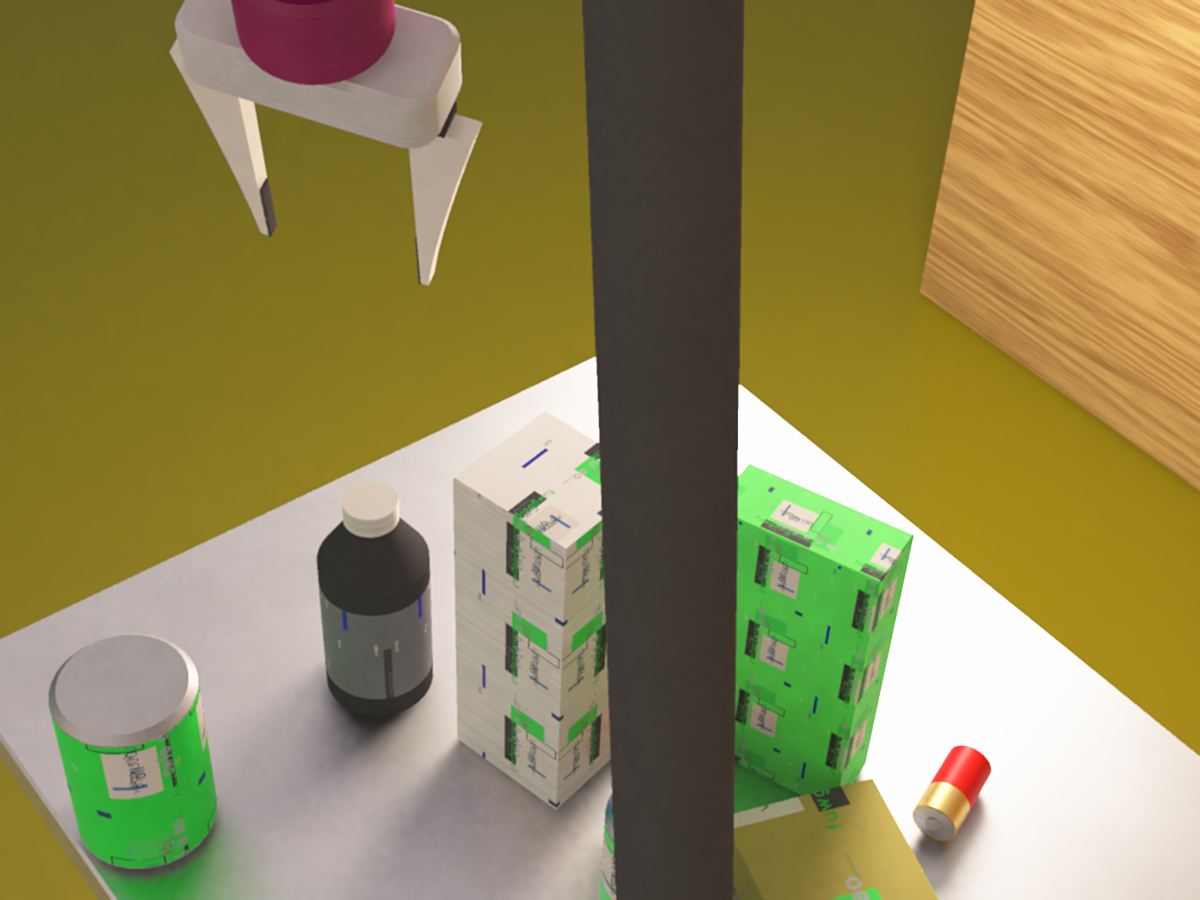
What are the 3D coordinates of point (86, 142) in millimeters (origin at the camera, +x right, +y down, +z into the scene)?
(-757, -453, 2841)

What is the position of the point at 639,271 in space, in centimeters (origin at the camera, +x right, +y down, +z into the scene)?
(1.1, -4.8, 51.5)

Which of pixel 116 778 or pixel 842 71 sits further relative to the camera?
pixel 842 71

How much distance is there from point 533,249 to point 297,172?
0.39 m

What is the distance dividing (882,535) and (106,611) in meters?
0.48

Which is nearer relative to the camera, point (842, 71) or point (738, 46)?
point (738, 46)

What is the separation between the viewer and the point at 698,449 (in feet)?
1.80

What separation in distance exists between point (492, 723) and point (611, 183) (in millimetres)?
595

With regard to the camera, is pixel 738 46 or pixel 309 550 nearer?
pixel 738 46

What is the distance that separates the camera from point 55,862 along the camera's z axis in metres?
1.92

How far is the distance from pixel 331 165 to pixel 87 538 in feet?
2.63

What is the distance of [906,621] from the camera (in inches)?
46.09

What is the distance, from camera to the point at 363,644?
1.06 metres

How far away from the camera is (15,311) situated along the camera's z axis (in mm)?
2547

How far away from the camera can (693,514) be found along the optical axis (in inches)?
22.07

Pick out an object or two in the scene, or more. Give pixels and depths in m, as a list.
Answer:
- battery (952,792): 1.045 m
- bottle (375,605): 1.038 m

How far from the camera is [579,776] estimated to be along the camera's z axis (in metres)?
1.06

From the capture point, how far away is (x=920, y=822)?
1.05 m
